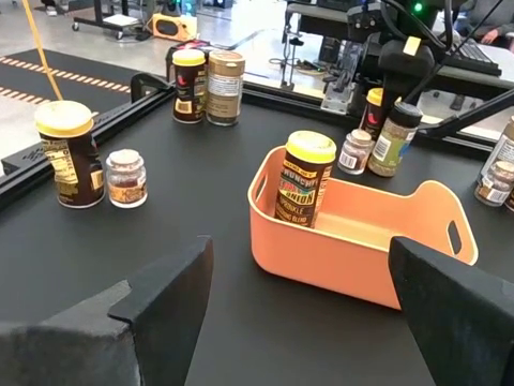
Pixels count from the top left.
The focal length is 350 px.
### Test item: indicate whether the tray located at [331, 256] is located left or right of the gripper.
Right

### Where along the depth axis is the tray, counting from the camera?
About 11.6 in

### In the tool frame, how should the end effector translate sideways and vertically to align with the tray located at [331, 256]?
1.7 in to the right and 3.7 in down

